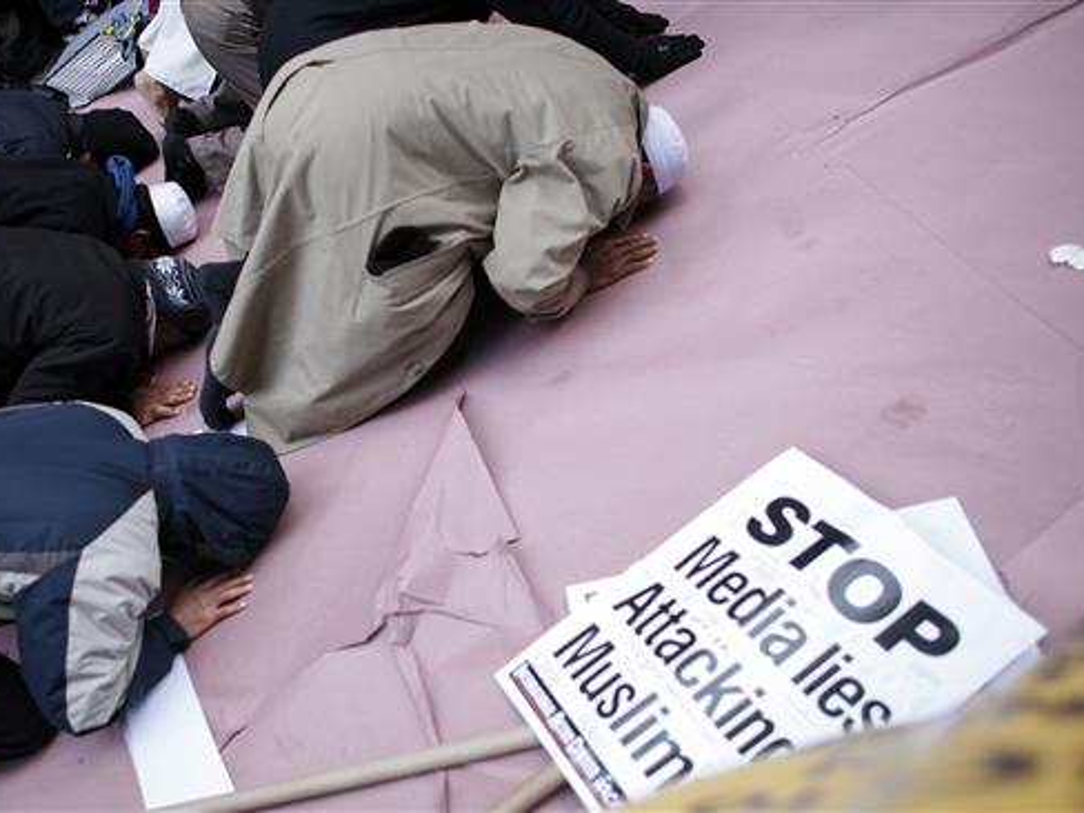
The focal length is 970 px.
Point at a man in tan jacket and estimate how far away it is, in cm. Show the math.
Pixel: (418, 209)
Opposite edges: (209, 356), (623, 76)
Span in pixels = √((623 - 209)² + (356 - 76)²) = 500 px
Actual span ≈ 83.4 cm
Depth = focal length · actual span / span in pixels = 970 · 83.4 / 500 = 161.8 cm
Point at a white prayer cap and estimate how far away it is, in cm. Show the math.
Pixel: (665, 147)
Opposite edges: (656, 107), (671, 187)
Span in pixels = √((671 - 656)² + (187 - 107)²) = 81 px
Actual span ≈ 14.6 cm
Depth = focal length · actual span / span in pixels = 970 · 14.6 / 81 = 174.8 cm
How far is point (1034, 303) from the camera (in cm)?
139.9
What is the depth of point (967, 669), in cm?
107.3
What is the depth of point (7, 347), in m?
1.962
